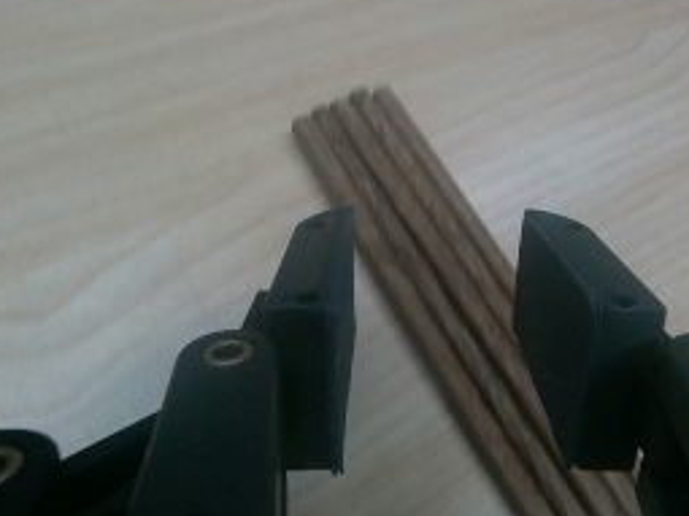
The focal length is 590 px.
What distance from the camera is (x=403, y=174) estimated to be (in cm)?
17.0

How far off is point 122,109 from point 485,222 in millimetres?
118

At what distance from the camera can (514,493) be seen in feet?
0.434

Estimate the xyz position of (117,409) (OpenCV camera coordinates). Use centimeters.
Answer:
(-5.3, 3.6, 14.3)

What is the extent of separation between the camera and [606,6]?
21.8 centimetres

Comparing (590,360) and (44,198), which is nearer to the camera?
(590,360)

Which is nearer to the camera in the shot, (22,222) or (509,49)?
(22,222)

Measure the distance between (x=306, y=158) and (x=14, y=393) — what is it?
0.321ft

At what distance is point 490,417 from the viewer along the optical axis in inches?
5.50

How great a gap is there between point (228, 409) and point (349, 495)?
0.082m

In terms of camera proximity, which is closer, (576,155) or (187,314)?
(187,314)

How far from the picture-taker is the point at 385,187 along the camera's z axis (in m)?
0.168

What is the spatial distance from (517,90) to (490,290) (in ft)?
0.266

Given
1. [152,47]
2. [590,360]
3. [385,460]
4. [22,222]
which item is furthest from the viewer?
[152,47]

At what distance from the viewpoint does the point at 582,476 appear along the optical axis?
134 millimetres

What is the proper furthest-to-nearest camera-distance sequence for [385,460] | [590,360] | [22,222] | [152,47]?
[152,47] → [22,222] → [385,460] → [590,360]

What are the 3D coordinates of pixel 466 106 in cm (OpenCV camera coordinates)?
(4.1, -5.0, 19.1)

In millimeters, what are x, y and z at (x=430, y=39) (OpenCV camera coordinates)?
(31, -79, 207)

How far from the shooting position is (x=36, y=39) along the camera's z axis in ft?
0.659

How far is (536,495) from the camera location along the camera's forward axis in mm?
132

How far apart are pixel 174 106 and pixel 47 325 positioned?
0.077 m

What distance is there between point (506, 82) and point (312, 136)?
73mm

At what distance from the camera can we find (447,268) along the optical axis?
156 mm
